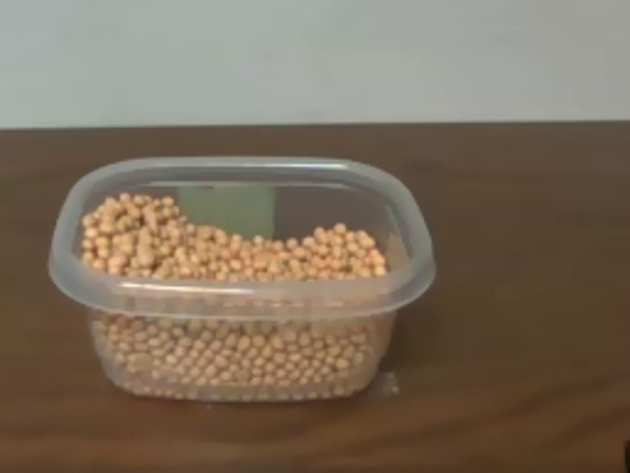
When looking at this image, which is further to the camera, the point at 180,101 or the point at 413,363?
the point at 180,101

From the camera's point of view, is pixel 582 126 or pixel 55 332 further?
pixel 582 126

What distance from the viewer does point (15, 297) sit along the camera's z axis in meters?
0.404

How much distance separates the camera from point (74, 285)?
0.986 feet

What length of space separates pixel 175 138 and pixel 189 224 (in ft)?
0.701

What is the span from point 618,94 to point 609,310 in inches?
11.14

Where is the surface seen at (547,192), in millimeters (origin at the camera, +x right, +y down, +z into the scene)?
(149, -29, 546)

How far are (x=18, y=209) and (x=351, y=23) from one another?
277 millimetres

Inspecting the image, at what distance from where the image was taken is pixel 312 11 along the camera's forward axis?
0.585 meters

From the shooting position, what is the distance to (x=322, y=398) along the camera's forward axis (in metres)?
0.350

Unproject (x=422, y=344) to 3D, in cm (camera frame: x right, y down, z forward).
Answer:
(5.1, 5.3, 39.7)

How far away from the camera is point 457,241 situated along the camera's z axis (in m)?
0.485

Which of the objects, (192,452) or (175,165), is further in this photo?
(175,165)

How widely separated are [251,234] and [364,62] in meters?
0.257

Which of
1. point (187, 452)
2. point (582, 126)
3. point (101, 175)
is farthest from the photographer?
point (582, 126)

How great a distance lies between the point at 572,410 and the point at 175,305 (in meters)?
0.183

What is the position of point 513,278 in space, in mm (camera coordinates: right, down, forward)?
(106, 23, 453)

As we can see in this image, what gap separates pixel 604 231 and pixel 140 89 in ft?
1.097

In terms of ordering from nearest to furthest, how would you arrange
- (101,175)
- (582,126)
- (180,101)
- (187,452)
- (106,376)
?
1. (187,452)
2. (106,376)
3. (101,175)
4. (180,101)
5. (582,126)

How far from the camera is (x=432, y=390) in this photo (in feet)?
1.204

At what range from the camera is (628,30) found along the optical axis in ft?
2.080

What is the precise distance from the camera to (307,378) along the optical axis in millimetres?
336

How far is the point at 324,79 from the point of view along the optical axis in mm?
613
